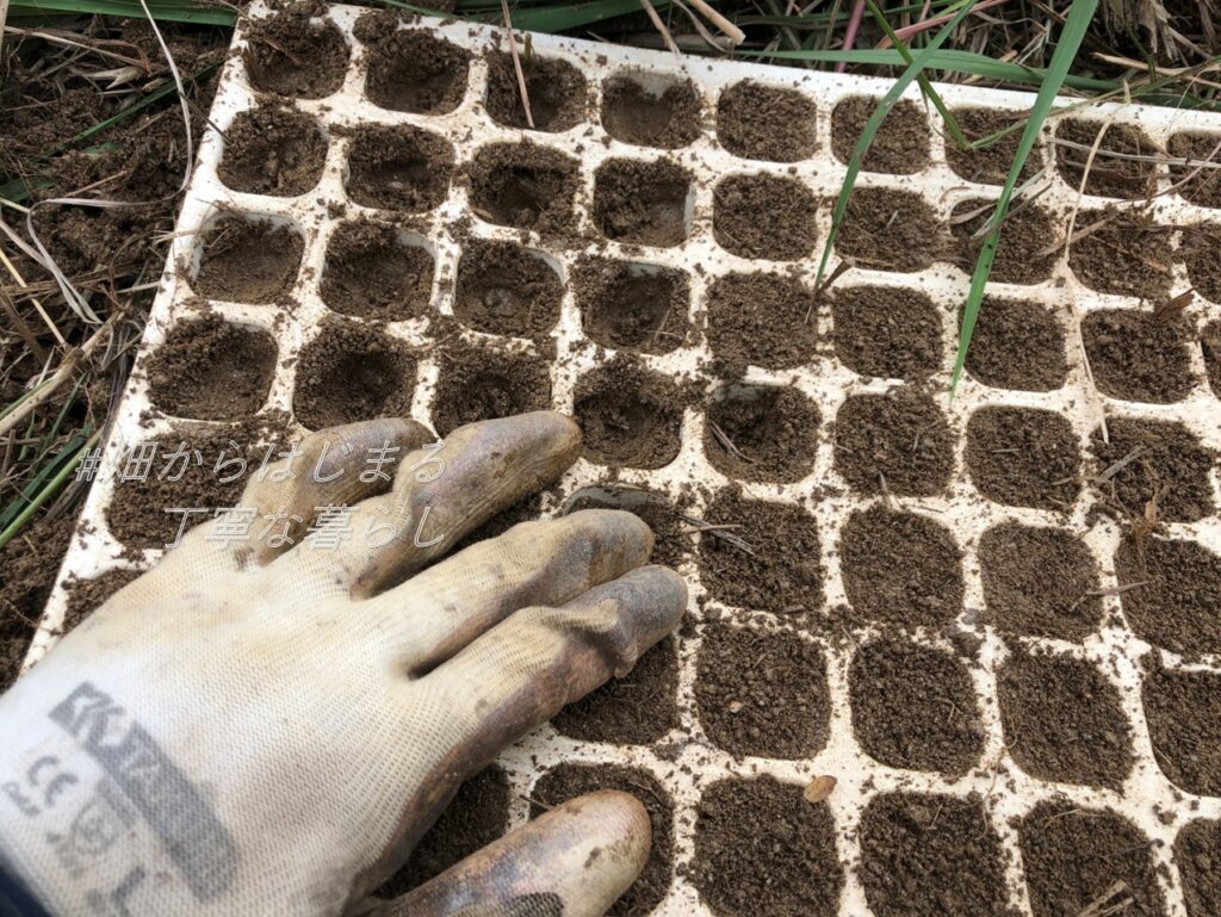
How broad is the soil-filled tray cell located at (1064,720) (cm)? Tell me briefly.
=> 3cm
